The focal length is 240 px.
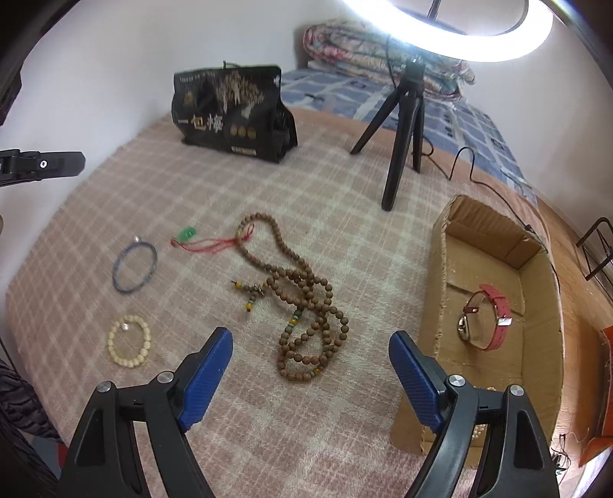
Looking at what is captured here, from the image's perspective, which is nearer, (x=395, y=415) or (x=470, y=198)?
(x=395, y=415)

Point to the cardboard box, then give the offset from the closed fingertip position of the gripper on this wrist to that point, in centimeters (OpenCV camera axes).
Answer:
(440, 268), offset (10.9, -3.5, 4.7)

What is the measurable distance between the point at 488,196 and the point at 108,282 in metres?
0.608

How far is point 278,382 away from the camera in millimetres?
173

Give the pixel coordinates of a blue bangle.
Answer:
[135, 268]

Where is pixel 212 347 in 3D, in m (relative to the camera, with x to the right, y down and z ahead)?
(-0.041, 0.035, 0.091)

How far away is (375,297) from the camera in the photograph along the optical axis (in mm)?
217

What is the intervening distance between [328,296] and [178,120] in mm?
408

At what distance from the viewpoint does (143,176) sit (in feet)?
1.020

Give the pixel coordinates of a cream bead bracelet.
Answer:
(128, 340)

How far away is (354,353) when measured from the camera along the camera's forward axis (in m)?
0.189

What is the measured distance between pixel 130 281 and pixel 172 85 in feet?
1.848

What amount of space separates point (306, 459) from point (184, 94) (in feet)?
1.696

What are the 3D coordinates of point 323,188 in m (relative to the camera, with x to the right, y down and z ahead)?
(0.020, -0.103, 0.298)

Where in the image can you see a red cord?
[187,233]

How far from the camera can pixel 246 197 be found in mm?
282

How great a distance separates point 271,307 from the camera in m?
0.209

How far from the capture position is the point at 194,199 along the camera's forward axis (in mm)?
279

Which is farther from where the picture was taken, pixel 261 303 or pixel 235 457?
pixel 261 303

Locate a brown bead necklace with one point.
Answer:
(302, 299)

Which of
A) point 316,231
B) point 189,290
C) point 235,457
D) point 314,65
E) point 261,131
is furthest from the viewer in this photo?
point 314,65

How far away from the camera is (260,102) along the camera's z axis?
0.258 m

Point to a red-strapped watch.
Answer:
(487, 318)
